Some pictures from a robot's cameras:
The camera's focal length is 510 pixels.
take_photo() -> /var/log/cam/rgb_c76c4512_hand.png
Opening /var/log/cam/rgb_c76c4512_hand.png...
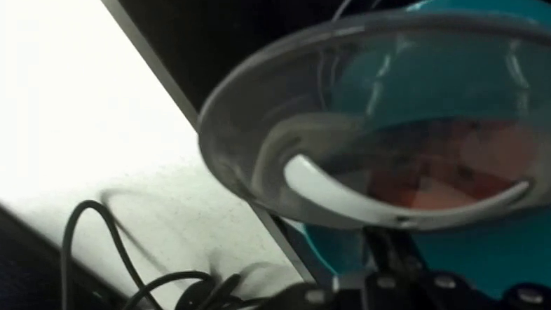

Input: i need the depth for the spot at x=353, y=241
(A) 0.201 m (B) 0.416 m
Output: A
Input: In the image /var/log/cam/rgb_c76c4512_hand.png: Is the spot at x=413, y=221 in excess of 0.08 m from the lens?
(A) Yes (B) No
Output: A
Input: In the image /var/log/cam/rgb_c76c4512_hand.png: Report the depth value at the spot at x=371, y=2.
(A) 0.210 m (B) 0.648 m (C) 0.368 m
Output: A
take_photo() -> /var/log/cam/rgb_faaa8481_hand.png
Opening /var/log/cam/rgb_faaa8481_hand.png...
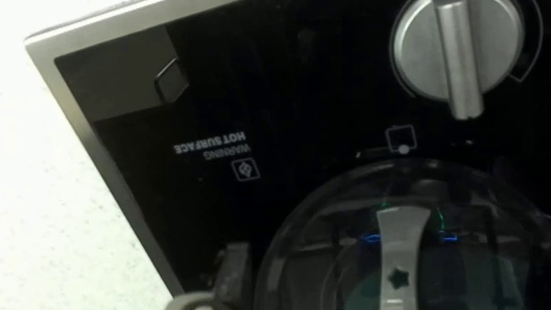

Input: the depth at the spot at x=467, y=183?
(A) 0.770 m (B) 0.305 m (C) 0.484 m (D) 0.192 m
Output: D
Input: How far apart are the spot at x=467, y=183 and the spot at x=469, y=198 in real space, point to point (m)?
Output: 0.007 m
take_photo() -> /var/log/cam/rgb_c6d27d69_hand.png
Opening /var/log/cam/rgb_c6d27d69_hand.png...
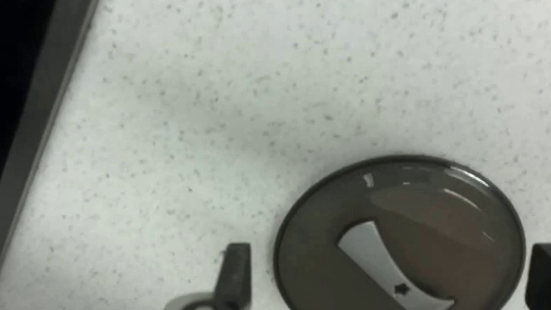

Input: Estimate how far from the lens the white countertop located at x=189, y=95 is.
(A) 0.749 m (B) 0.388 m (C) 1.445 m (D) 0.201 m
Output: D
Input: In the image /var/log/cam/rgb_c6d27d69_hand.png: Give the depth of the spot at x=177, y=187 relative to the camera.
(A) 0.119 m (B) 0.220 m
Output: B
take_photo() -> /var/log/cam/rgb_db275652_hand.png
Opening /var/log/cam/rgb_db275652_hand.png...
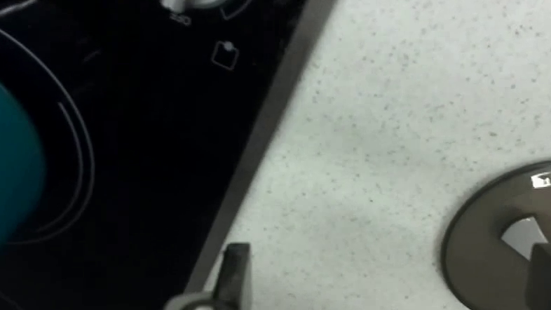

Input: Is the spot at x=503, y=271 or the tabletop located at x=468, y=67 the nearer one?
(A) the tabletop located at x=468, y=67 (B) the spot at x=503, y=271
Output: A
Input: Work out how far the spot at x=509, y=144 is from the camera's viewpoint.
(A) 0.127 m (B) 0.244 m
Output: B
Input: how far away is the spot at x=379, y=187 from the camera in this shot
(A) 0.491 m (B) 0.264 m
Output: B
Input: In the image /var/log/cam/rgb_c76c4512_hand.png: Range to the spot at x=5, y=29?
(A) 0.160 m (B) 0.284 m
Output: B
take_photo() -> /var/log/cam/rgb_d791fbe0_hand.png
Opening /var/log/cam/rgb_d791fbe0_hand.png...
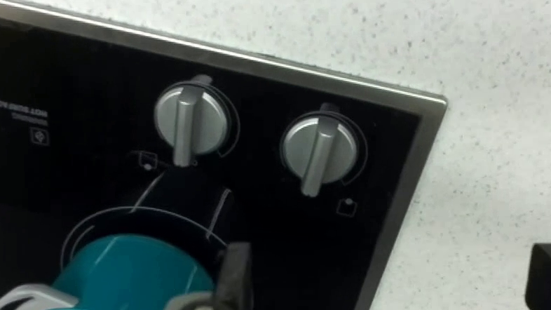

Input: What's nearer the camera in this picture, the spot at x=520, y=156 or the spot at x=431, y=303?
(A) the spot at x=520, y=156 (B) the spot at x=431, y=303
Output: A
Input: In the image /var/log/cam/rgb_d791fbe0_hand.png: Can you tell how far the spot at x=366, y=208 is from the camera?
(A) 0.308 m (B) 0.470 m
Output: A
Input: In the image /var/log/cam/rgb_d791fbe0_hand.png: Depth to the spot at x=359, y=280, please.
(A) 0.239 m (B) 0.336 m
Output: B
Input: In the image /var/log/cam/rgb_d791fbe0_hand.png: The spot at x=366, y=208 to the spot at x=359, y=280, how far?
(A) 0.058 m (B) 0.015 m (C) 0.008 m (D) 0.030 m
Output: A
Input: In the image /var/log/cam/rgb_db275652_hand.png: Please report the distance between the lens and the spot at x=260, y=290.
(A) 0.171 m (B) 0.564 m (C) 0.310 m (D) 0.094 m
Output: C
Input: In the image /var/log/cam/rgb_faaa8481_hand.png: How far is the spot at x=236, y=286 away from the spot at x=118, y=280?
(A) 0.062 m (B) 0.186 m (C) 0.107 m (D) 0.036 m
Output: B
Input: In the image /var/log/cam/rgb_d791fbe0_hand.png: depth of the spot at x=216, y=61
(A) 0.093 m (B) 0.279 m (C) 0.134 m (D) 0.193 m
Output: B
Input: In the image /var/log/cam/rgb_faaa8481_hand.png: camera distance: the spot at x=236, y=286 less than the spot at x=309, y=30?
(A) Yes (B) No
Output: A
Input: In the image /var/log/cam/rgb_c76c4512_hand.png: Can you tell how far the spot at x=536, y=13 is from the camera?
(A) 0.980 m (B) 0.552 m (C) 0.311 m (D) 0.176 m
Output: D
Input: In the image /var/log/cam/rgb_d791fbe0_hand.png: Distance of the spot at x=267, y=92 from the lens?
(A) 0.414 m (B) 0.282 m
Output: B
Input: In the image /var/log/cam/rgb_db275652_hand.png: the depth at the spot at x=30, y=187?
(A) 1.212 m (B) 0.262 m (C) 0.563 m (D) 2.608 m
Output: B
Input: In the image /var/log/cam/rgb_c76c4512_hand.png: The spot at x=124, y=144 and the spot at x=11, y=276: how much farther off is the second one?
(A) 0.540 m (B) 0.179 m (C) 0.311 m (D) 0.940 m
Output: B
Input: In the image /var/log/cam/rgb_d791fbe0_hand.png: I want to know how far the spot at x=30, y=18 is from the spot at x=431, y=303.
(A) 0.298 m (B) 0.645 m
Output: A
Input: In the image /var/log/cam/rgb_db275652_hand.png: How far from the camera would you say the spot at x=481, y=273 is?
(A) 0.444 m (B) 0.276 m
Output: B
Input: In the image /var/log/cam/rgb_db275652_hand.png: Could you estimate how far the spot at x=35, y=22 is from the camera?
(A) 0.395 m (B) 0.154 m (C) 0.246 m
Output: C
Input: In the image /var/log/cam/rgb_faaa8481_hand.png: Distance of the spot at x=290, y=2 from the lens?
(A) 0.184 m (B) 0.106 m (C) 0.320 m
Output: A
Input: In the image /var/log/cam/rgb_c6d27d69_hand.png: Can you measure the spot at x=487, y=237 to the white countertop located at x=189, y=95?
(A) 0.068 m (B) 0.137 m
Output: B
